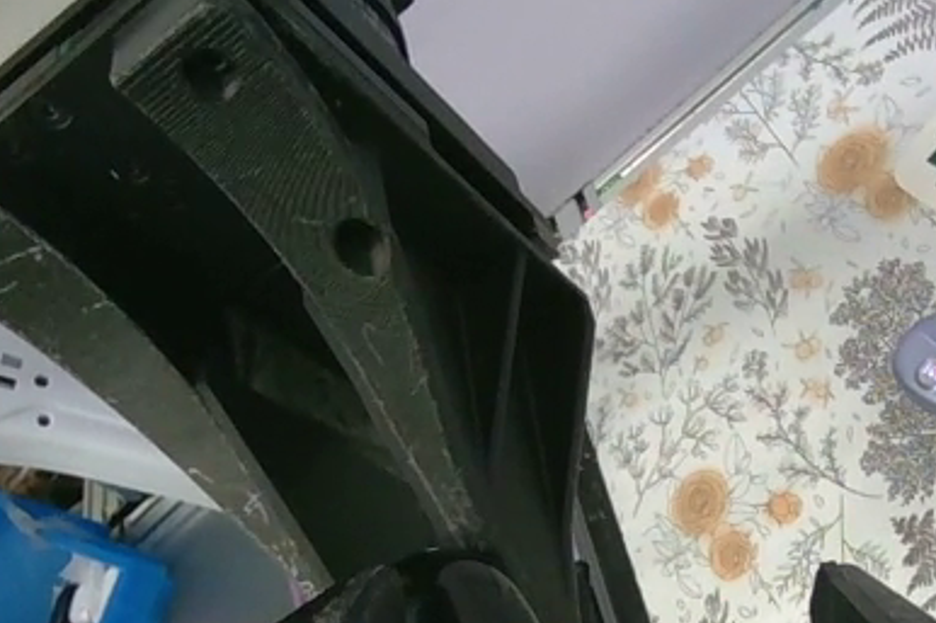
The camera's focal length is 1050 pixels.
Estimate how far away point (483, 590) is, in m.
0.167
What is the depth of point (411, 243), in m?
0.189
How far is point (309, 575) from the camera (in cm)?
18.9
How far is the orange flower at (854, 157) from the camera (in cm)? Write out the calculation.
Physical span ≈ 4.6 cm
Opposite edges: (825, 186), (882, 130)
Apparent span = √((882 - 825)² + (186 - 130)²) = 80 px
Depth = focal length × physical span / apparent span = 1050 × 4.6 / 80 = 60.4 cm
